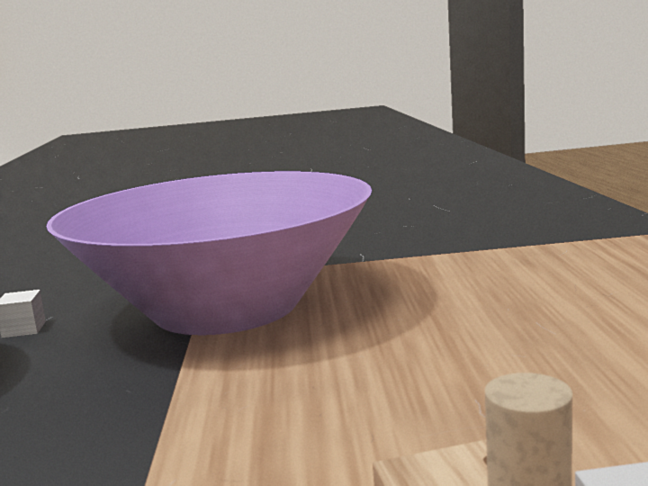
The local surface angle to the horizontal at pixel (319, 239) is 54 degrees.
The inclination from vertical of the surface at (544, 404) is 90 degrees.
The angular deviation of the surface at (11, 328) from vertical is 0 degrees.
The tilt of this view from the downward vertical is 75 degrees.
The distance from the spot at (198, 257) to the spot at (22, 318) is 142 mm.
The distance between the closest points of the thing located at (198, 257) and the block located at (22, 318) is 41 mm.
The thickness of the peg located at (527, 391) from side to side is 20 mm.
